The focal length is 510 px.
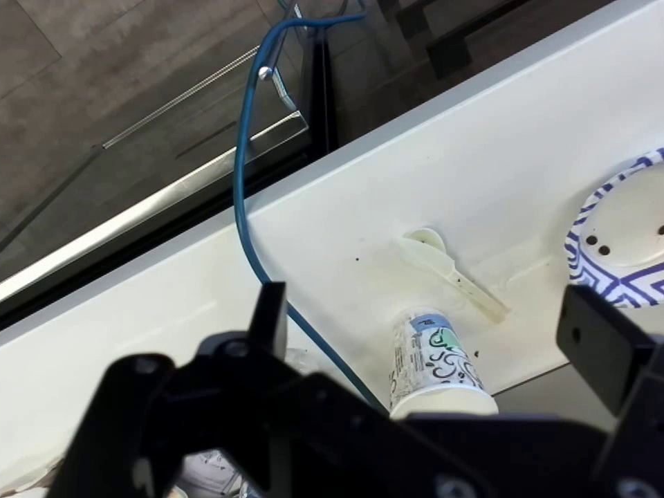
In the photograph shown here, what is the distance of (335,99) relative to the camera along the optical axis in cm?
61.9

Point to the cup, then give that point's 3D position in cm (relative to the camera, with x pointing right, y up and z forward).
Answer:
(437, 354), at (8.7, -8.7, 41.9)

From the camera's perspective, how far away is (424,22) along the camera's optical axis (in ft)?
2.27

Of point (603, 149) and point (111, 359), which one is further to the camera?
point (111, 359)

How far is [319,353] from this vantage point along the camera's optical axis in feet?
1.68

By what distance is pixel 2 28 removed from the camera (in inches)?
44.56

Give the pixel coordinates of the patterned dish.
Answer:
(637, 205)

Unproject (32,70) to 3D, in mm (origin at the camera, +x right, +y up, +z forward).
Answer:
(-701, 419, 1182)

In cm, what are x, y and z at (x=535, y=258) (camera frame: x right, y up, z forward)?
(18.3, -0.9, 46.1)

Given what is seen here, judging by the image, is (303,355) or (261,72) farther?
(303,355)

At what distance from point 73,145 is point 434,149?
1166 millimetres

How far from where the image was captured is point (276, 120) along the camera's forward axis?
44.1 cm

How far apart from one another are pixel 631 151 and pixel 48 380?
58.5 centimetres

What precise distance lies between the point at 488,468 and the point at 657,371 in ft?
0.16

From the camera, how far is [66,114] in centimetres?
124.0

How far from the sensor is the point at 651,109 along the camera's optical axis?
15.23 inches

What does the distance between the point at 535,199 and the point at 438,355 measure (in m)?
0.15

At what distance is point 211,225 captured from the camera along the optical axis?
0.45 m

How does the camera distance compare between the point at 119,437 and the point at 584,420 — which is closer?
the point at 119,437
